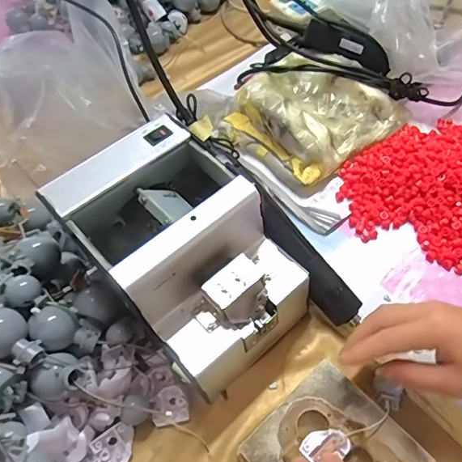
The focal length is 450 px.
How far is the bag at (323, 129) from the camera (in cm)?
53.2
